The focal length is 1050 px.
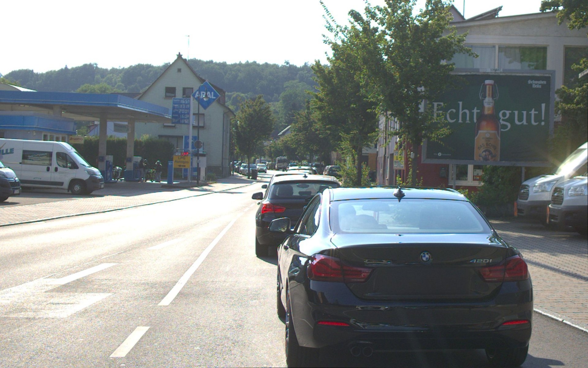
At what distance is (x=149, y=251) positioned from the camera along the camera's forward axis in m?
19.4

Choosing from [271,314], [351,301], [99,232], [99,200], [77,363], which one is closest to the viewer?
[351,301]

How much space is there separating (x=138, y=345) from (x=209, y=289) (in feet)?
14.5

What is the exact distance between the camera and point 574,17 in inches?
1305

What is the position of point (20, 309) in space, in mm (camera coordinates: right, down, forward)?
(-3005, 1414, 11603)

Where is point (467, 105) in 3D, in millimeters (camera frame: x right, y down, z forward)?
(5200, -2211, 31023)

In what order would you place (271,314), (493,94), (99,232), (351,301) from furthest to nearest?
(493,94) > (99,232) > (271,314) > (351,301)

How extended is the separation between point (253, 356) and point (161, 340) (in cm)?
108

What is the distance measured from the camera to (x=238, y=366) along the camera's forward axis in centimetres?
827

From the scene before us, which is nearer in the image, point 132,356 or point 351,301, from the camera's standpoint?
point 351,301

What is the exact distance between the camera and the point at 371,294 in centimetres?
687

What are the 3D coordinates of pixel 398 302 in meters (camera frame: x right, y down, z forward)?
(0.71, 0.81, 6.99)

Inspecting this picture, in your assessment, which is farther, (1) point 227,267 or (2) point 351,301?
(1) point 227,267

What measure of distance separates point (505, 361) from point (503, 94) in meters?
24.9

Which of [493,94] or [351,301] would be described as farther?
[493,94]

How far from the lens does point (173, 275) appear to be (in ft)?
50.1

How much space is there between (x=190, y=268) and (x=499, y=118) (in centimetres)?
1694

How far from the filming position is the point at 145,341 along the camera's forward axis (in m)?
9.44

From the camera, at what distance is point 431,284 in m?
6.97

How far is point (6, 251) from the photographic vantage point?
19.2 metres

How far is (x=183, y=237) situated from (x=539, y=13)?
1866 cm

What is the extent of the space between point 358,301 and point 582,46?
32.0 metres

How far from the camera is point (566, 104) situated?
1263 inches
